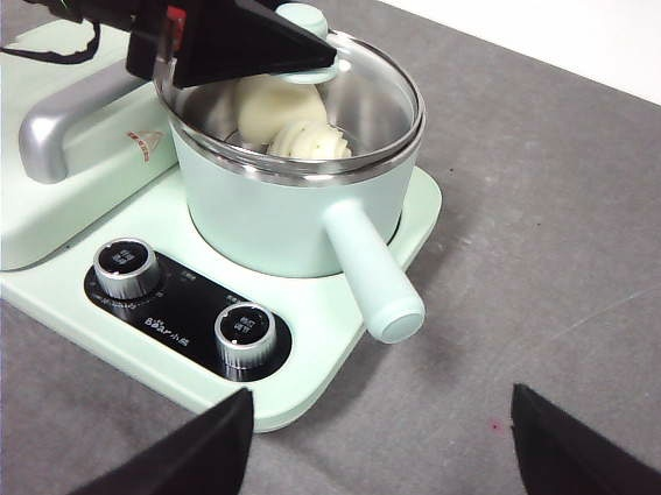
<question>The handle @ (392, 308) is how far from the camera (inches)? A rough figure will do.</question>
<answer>10 inches</answer>
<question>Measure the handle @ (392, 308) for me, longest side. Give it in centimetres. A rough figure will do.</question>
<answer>9 centimetres</answer>
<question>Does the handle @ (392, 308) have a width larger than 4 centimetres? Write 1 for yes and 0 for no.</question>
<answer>0</answer>
